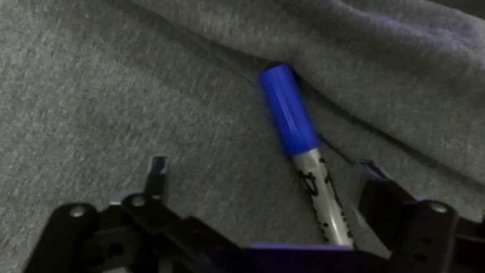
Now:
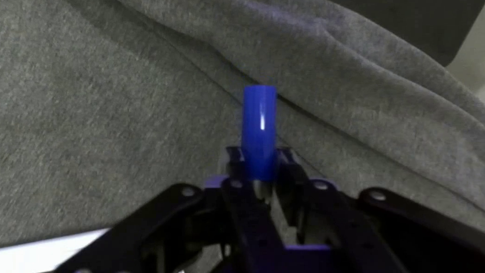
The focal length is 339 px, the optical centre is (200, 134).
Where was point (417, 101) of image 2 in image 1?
out of view
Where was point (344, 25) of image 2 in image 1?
[474, 37]
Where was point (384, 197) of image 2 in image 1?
on the gripper
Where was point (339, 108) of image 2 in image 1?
[473, 155]
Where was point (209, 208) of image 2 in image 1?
on the gripper
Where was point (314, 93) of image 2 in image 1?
[436, 134]
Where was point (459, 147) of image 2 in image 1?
out of view
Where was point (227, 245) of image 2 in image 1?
on the gripper
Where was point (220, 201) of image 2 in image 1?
on the gripper
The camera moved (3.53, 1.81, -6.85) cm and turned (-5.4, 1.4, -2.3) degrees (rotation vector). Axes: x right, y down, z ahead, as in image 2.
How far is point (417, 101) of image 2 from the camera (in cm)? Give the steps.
Same point in image 1: out of view, so can't triangulate
Depth ≈ 24.9 cm
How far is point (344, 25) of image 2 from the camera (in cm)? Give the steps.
Same point in image 1: (474, 37)
Lens distortion: small
With the camera's turn undone = (474, 37) rotated by (5.4, -1.4, 2.3) degrees = (473, 15)
Disparity in x = 473 − 344 = 129 px
Pixels from centre = 473 − 200 = 273 px
Depth = (focal length × move right − pixels from centre × move ahead) / disparity = (339 × 3.53 − 273 × (-6.85)) / 129 = (1196.67 − (-1870.05)) / 129 = 3066.72 / 129 = 23.8 cm
